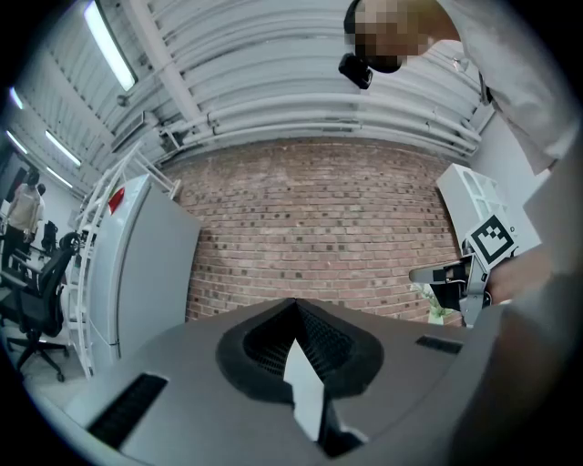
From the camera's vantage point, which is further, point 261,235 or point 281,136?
point 281,136

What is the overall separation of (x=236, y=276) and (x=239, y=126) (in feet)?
4.596

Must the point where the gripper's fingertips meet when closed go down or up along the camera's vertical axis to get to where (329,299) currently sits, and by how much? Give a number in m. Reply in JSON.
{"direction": "down", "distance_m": 0.355}

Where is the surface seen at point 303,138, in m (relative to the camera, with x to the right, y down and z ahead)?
(0.117, -1.013, 1.328)

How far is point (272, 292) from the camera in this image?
31.70 inches

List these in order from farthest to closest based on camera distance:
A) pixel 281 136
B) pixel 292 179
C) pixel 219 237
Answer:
pixel 281 136 → pixel 292 179 → pixel 219 237

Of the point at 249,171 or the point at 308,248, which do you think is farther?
the point at 249,171

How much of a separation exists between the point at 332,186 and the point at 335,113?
30.49 inches

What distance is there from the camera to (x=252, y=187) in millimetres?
1119

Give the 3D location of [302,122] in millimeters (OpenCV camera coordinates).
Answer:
(98, -1090, 1155)

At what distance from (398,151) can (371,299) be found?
1559 millimetres

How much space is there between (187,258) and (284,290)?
0.701 m

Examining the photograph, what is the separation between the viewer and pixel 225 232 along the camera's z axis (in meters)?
0.991

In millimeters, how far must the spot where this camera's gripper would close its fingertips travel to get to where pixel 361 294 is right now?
824

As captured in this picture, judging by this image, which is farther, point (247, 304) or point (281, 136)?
point (281, 136)

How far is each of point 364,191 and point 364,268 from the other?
61.1cm

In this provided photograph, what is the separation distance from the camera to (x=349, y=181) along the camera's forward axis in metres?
1.056

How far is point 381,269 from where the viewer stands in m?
0.783

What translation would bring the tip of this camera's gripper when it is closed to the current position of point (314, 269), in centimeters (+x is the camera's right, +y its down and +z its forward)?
(12.7, 18.6, 72.2)

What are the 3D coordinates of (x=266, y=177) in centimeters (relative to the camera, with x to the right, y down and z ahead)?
(-23.3, -47.0, 114.4)

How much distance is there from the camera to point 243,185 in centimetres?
114.2

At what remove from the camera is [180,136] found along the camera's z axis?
1.197 meters

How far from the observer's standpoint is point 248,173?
3.912 feet

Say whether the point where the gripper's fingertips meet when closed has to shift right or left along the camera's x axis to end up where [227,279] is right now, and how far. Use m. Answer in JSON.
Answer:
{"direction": "left", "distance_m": 0.458}

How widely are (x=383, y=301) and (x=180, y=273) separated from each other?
130.4cm

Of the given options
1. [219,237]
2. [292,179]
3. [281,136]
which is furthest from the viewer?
[281,136]

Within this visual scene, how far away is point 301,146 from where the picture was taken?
127.7 centimetres
